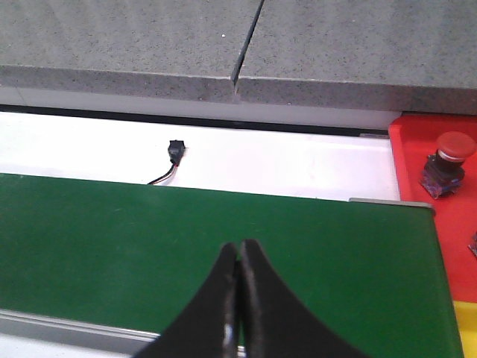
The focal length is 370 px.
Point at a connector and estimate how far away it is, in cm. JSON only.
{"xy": [176, 149], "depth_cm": 50.5}
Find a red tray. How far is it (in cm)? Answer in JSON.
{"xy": [414, 133], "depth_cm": 49.2}
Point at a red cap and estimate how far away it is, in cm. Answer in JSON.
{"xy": [456, 145], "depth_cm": 38.9}
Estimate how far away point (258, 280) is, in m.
0.087
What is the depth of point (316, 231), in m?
0.340
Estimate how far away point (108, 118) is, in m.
0.589
